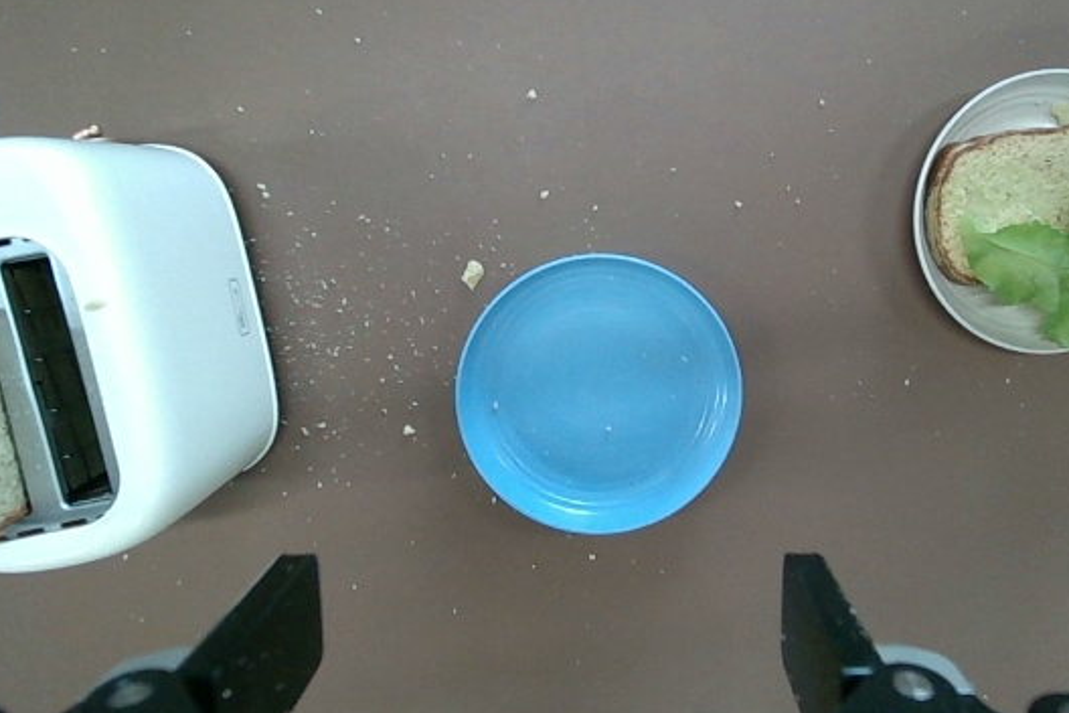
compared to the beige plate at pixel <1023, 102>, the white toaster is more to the left in this shot.
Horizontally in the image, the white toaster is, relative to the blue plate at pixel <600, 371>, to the left.
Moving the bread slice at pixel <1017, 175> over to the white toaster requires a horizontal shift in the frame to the left.
